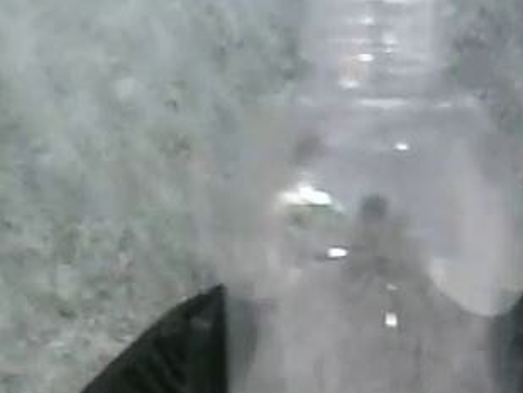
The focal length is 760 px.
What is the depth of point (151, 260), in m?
0.124
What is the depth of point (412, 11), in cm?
11.2
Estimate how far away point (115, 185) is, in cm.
11.9
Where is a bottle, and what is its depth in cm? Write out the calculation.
Position in the image: (369, 248)
Edges: (225, 283), (508, 276)
Size in pixels = sqrt((508 - 225)**2 + (283 - 276)**2) = 283 px
True size ~ 4.5 cm
Depth = focal length * true size / size in pixels = 760 * 4.5 / 283 = 12.1 cm
